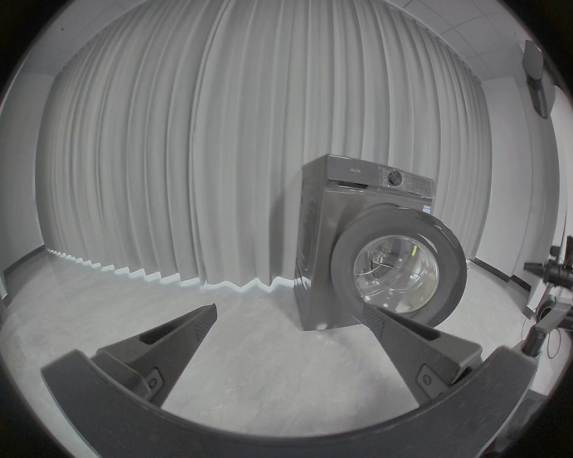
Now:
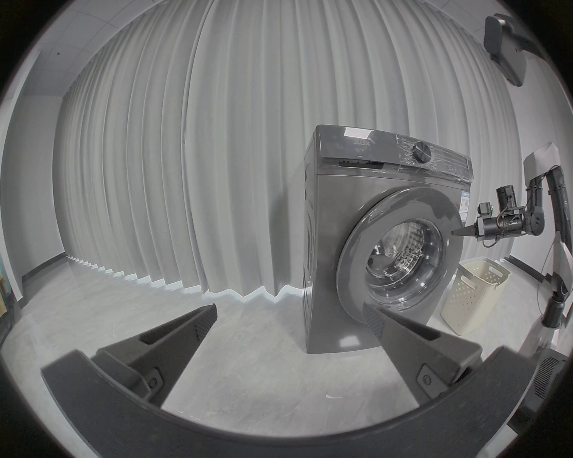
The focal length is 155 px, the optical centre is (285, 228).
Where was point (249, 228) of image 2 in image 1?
[250, 226]
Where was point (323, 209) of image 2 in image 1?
[325, 214]
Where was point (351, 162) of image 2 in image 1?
[346, 183]
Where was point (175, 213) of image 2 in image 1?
[178, 209]
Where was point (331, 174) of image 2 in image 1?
[332, 190]
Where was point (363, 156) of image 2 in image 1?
[355, 180]
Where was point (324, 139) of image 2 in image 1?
[331, 165]
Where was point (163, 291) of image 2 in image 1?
[159, 285]
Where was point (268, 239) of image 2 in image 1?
[267, 235]
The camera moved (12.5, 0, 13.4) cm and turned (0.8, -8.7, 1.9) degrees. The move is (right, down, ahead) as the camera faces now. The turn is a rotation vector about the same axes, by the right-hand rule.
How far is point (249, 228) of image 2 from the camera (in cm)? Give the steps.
Same point in image 1: (250, 226)
Lens distortion: small
Without the rotation = (250, 226) rotated by (-0.8, 8.7, -1.9) degrees = (274, 229)
Shift in x = 274 - 249 = 25 px
Pixels from centre = 274 - 285 = -11 px
Depth = (focal length * move right - pixels from centre * move ahead) / shift = (155 * 12.5 - (-11) * 13.4) / 25 = (1937.5 - (-147.4)) / 25 = 2084.9 / 25 = 83.4 cm
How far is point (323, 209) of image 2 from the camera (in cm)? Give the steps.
Same point in image 1: (325, 214)
Lens distortion: small
Without the rotation = (325, 214) rotated by (-0.8, 8.7, -1.9) degrees = (351, 214)
Shift in x = 351 - 323 = 28 px
Pixels from centre = 351 - 285 = 66 px
Depth = (focal length * move right - pixels from centre * move ahead) / shift = (155 * 12.5 - 66 * 13.4) / 28 = (1937.5 - 884.4) / 28 = 1053.1 / 28 = 37.6 cm
